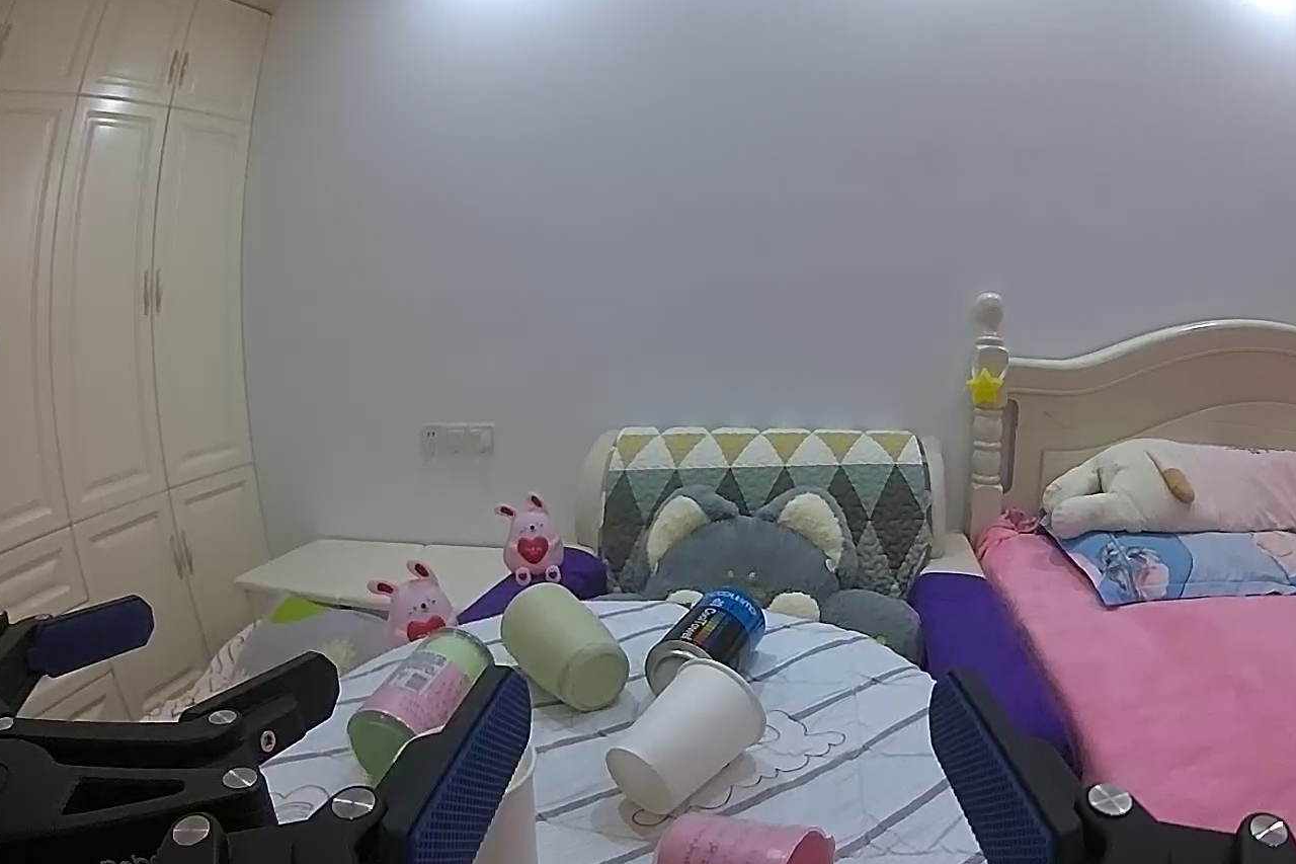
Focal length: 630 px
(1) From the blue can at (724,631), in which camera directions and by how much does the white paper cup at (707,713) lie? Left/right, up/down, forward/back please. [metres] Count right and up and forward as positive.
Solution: (-0.010, -0.030, -0.109)
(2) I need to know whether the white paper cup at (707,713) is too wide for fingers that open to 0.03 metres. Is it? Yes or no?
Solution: yes
